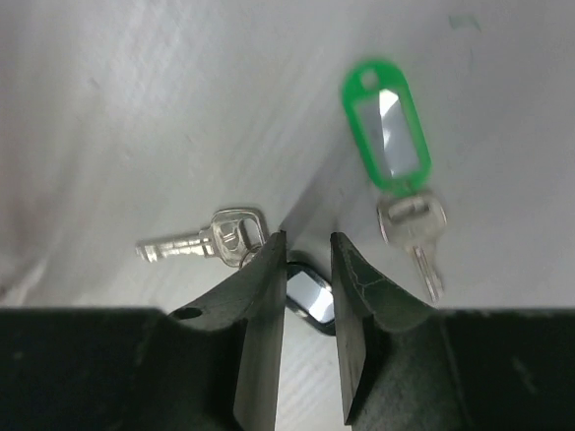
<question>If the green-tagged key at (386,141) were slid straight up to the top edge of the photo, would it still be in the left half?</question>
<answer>no</answer>
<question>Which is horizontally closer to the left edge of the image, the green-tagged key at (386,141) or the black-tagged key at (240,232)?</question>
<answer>the black-tagged key</answer>
